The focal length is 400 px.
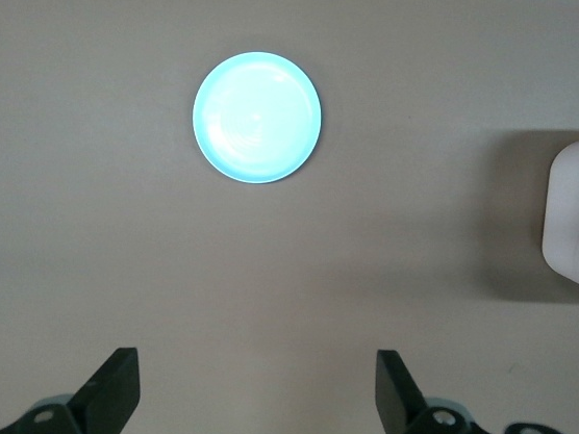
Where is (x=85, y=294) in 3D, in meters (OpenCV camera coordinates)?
(-0.327, 0.124, 0.639)

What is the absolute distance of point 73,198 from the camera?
62.0 cm

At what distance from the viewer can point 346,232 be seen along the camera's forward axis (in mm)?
616

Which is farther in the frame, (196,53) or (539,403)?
(539,403)

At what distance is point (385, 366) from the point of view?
13.7cm

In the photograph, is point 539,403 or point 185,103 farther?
point 539,403

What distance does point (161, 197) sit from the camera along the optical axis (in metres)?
0.617

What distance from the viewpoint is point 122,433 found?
66.7 centimetres

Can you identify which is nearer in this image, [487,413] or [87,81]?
[87,81]

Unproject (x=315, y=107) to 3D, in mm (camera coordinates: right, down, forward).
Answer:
(36, -157, 582)

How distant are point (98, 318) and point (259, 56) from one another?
0.480 metres

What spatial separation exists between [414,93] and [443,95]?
0.041 meters

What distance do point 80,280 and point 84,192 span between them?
143mm

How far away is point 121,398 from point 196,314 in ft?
1.709

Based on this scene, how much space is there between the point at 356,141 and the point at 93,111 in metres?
0.400

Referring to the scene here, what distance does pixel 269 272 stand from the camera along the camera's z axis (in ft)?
2.055

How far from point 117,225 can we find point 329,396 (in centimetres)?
43.4

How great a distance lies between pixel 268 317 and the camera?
0.635 m

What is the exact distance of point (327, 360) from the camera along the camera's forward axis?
0.641 m

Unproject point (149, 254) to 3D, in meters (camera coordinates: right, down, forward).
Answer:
(-0.220, 0.059, 0.628)

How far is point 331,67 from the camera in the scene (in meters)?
0.588
